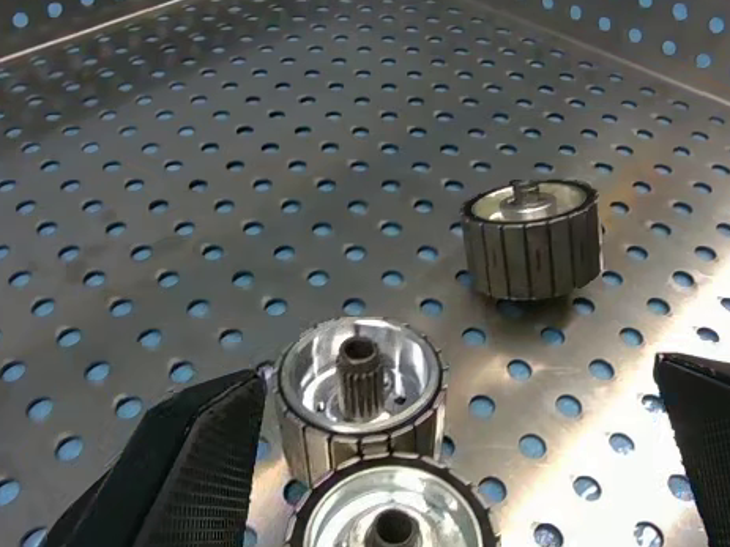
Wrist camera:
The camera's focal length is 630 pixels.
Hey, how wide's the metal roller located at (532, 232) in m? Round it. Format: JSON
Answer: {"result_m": 0.04}
